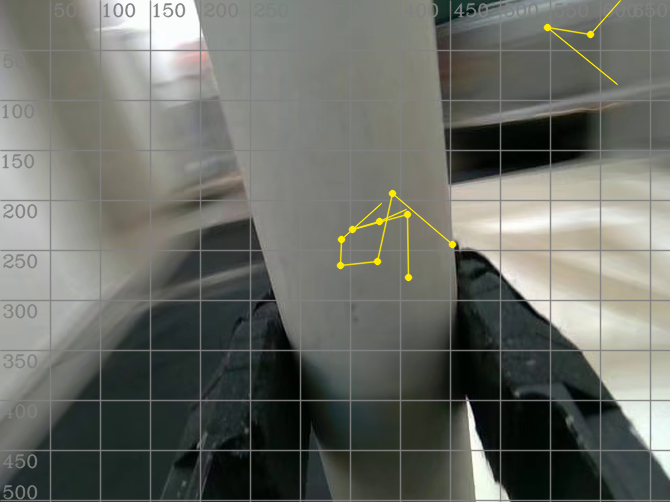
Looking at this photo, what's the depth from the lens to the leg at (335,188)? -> roughly 61 mm
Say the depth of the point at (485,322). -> roughly 68 mm
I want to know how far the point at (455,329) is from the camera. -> roughly 74 mm
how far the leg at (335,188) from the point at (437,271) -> roughly 22 mm
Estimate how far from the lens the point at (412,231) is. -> roughly 65 mm
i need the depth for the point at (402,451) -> roughly 76 mm
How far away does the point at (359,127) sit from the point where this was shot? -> roughly 59 mm
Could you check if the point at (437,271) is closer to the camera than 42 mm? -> no
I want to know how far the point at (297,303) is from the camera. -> roughly 69 mm
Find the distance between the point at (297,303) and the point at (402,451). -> roughly 34 mm
